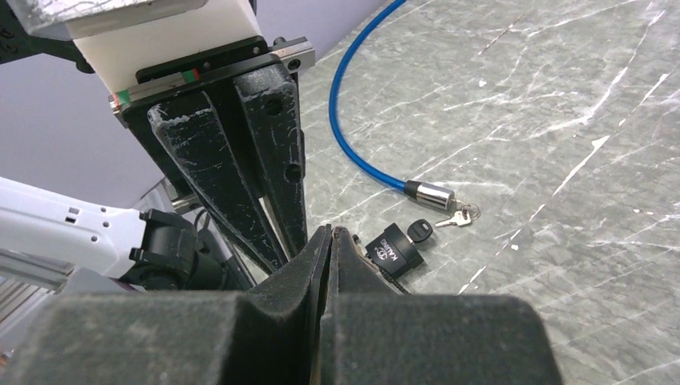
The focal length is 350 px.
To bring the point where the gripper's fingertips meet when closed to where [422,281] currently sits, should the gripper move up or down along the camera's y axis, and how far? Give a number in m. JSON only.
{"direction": "down", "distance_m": 0.084}

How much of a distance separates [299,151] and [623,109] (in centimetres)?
44.5

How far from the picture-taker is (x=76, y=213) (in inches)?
13.32

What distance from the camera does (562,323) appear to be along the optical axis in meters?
0.324

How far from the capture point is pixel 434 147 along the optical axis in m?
0.485

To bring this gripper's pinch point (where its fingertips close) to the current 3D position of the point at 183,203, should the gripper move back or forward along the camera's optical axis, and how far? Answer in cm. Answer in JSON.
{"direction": "forward", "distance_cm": 3.8}

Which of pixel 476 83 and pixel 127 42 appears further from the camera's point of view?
pixel 476 83

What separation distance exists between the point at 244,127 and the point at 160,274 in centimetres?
31.9

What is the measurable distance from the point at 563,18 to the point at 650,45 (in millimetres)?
125

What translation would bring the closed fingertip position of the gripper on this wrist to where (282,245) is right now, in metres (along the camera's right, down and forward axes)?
(-0.024, 0.007, 0.016)

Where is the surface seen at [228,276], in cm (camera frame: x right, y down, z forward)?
(-16.5, 11.9, 48.5)

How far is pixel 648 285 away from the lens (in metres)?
0.315

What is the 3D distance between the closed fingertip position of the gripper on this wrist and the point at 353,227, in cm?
31.8

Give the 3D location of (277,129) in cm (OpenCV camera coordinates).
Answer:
(-2.7, -2.4, 13.7)

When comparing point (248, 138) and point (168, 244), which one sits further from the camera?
point (168, 244)

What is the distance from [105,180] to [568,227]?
2.341 ft

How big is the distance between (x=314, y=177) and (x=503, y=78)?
314mm

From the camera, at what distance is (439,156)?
1.553 ft

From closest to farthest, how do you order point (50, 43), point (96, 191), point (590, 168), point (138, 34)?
point (138, 34) < point (50, 43) < point (590, 168) < point (96, 191)

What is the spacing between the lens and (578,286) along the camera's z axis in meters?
0.335

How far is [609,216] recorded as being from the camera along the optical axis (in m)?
0.357

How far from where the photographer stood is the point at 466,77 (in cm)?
53.1

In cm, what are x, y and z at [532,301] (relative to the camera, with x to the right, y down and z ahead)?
(18.5, 11.0, 34.2)

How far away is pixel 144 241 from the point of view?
377 millimetres

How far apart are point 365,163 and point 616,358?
0.345 meters

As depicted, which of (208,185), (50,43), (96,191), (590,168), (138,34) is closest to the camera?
(138,34)
